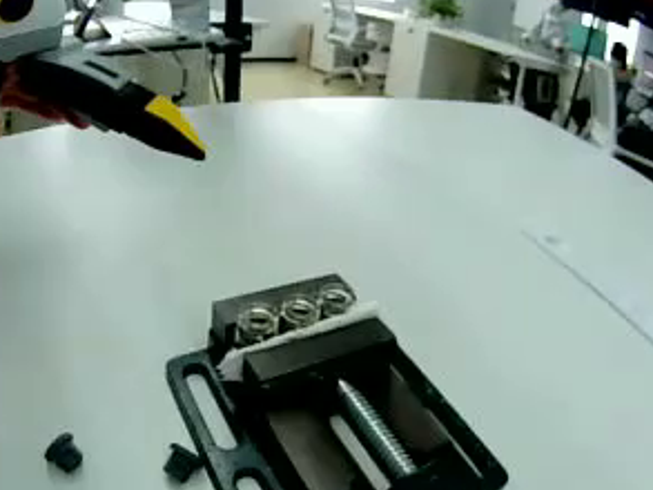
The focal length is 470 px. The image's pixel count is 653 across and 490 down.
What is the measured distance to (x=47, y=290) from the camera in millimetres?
288

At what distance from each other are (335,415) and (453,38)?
3949mm

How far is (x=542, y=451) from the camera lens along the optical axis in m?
0.242

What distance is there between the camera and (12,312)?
0.863 ft

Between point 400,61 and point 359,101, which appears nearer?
point 359,101

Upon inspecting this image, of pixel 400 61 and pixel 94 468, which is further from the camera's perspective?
pixel 400 61

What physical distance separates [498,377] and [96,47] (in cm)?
68.2

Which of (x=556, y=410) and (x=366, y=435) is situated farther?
(x=556, y=410)

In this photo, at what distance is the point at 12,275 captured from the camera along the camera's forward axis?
0.971ft

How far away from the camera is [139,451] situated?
20.2 centimetres

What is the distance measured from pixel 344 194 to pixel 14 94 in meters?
0.321

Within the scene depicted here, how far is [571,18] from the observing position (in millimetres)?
3521

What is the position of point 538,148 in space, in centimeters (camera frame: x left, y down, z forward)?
(-39.0, -18.1, 79.2)

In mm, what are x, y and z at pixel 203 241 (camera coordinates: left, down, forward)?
(97, -3, 369)

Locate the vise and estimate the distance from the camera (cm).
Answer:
[339, 444], 20.0 cm

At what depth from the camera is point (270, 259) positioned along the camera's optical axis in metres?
0.361

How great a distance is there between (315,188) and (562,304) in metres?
0.265

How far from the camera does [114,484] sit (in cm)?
18.3
